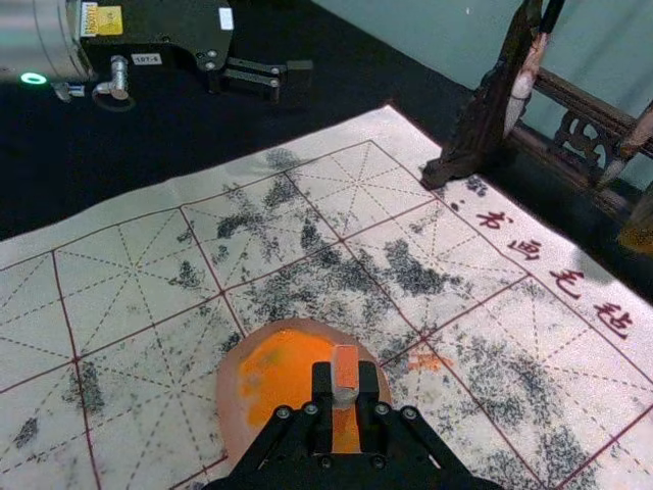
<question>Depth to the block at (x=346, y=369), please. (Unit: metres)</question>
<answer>0.146 metres</answer>
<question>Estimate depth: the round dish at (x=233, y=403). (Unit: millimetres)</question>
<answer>219 millimetres</answer>
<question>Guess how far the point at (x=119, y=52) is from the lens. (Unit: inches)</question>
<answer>10.1 inches</answer>
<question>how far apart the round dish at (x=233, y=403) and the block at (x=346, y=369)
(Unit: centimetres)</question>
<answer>10.2 centimetres</answer>
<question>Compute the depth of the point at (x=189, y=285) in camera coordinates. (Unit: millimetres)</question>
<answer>285 millimetres</answer>
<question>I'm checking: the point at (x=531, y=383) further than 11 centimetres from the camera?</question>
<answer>Yes</answer>
